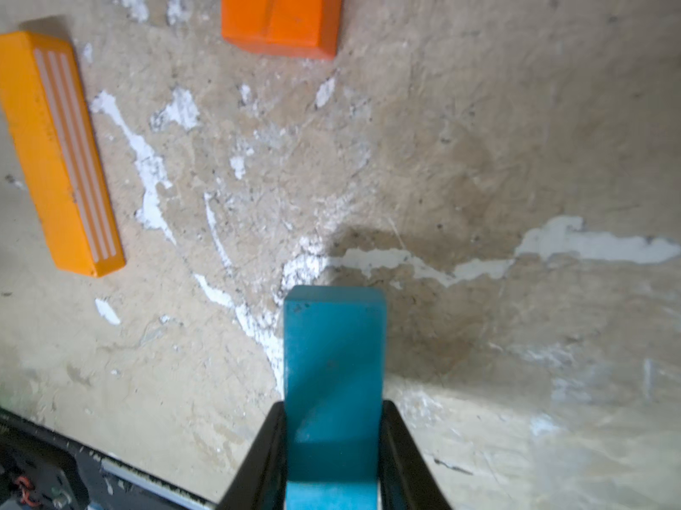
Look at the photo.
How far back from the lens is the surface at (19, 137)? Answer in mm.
Roughly 108 mm.
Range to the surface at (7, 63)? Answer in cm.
9.8 cm or so.
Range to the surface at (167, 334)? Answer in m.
0.144 m from the camera.
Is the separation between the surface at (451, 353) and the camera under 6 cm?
No
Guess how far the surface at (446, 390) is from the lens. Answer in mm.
It's roughly 108 mm from the lens.
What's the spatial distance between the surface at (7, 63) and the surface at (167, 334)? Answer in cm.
Roughly 11.6 cm in a straight line.
